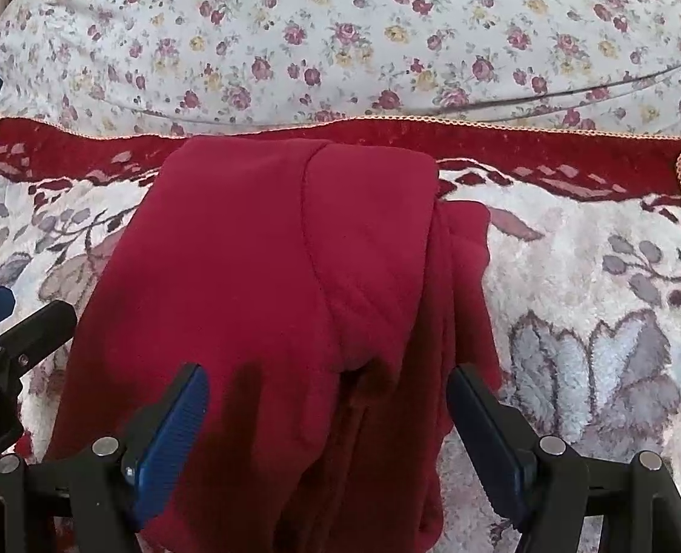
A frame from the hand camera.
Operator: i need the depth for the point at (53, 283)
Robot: approximately 25.8cm
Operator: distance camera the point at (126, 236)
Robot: approximately 20.0cm
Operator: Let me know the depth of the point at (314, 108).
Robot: approximately 41.5cm
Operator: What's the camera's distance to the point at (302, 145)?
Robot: approximately 22.6cm
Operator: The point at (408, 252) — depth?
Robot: approximately 16.3cm
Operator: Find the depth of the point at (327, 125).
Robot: approximately 40.7cm
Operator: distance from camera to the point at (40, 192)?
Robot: approximately 42.5cm
